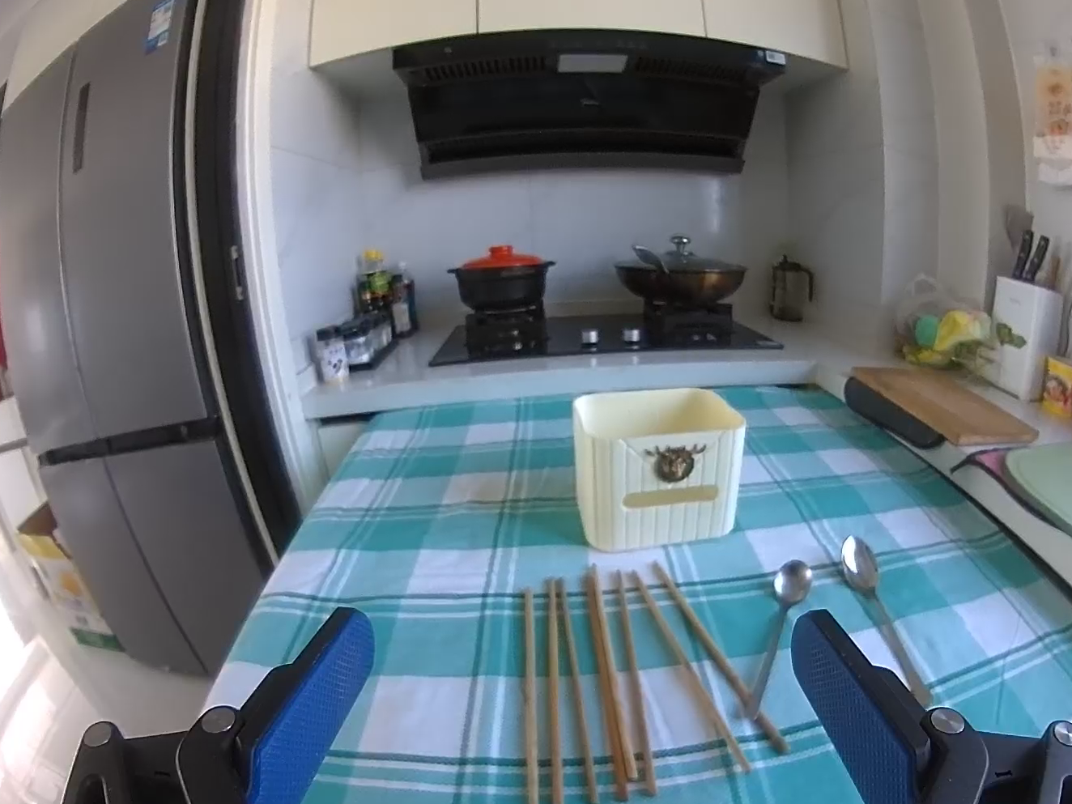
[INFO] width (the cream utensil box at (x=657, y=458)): 0.162 m
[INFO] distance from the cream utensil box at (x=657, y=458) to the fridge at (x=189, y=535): 1.083 m
